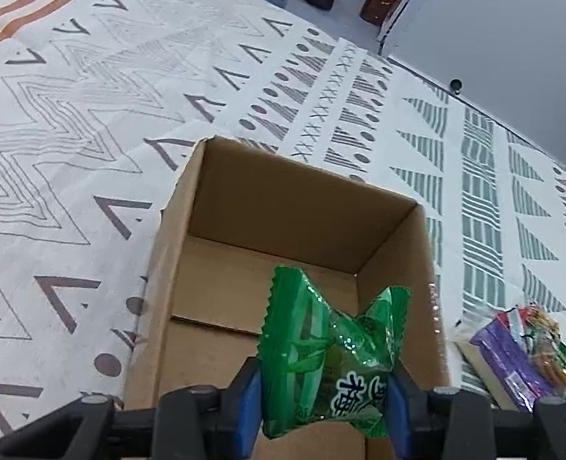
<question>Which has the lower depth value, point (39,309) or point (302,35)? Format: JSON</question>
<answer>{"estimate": "point (39,309)"}</answer>
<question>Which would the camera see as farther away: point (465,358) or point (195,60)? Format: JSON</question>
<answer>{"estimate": "point (195,60)"}</answer>
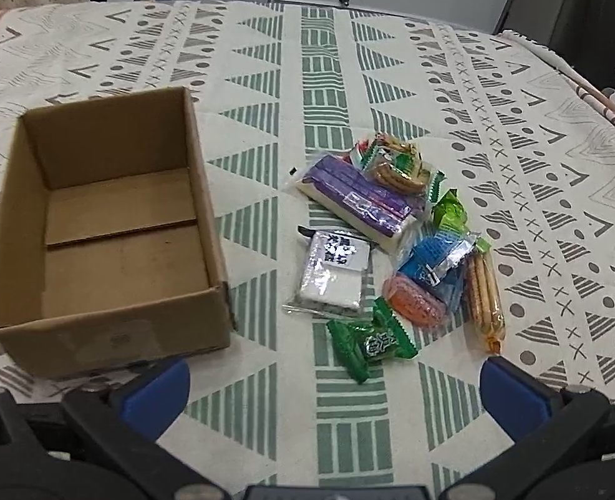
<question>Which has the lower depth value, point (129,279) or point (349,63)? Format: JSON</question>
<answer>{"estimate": "point (129,279)"}</answer>
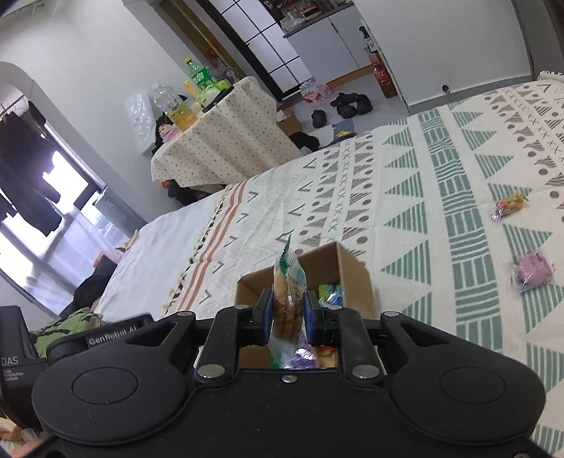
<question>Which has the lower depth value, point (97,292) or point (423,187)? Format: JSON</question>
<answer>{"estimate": "point (423,187)"}</answer>
